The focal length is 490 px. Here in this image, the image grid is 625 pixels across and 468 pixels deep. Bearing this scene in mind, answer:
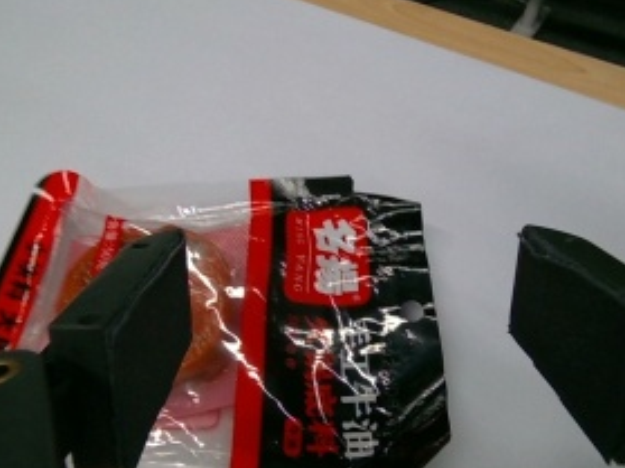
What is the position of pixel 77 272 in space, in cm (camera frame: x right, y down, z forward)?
(-8.2, 1.3, 16.9)

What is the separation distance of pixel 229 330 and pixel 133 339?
0.089 meters

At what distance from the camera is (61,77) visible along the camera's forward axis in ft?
0.871

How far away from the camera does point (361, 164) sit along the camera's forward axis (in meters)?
0.229

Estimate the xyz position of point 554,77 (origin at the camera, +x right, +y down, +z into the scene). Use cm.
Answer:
(14.3, -9.3, 28.6)

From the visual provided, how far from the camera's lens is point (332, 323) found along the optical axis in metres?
0.169

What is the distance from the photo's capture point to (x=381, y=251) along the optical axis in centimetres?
18.4

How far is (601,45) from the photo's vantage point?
4.822 ft

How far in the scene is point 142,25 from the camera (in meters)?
0.298

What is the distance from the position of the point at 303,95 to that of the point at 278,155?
0.048 m

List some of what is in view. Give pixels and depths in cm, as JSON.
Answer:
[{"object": "packet", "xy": [285, 314], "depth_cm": 16.8}]

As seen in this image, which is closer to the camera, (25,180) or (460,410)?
(460,410)

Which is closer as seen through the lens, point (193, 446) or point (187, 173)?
point (193, 446)

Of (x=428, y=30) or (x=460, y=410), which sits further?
(x=428, y=30)

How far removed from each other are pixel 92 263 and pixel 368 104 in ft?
0.518

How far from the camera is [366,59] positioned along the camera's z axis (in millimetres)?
279

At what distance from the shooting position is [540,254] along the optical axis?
9.0cm

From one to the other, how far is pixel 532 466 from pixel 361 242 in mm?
92
